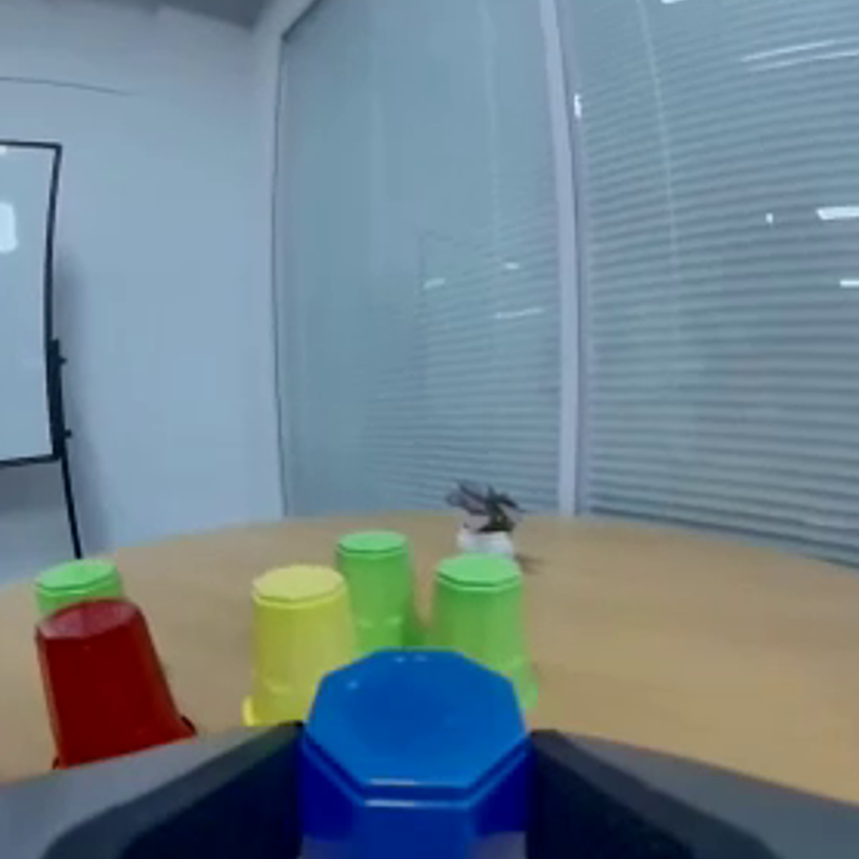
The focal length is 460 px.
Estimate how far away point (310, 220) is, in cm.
128.0
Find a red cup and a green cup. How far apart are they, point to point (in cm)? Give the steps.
Red cup: pixel (109, 696), depth ~ 16.6 cm
Green cup: pixel (480, 588), depth ~ 23.4 cm
Difference across the image ~ 16.5 cm
Depth difference = 23.4 - 16.6 = 6.8 cm
Straight-line distance = sqrt(difference across the image**2 + depth difference**2) = sqrt(16.5**2 + 6.8**2) = 17.8 cm
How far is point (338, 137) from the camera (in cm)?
114.0
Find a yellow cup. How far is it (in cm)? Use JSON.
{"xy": [301, 597], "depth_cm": 21.6}
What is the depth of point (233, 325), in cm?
154.9
